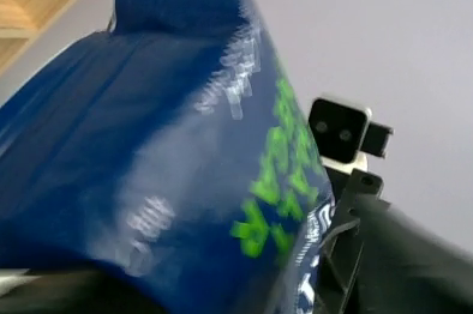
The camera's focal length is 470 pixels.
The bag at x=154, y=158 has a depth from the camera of 86 mm.
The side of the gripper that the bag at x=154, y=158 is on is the left.
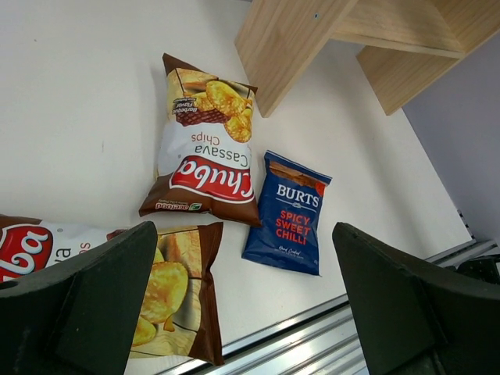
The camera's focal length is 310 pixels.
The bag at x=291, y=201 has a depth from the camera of 516 mm.
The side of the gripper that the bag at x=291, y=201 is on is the right.
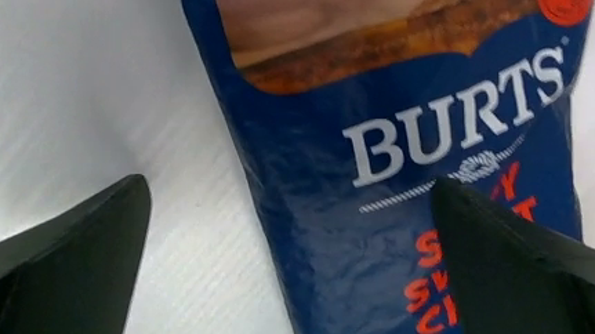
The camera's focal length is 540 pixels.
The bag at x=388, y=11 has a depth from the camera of 143 mm.
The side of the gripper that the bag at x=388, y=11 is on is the right.
